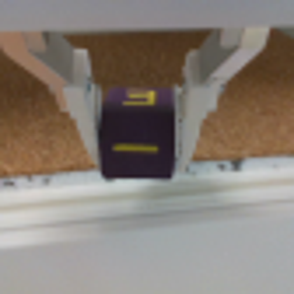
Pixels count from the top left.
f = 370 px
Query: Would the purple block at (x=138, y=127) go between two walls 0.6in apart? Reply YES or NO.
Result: NO
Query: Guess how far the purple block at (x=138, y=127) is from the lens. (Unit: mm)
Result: ~169mm
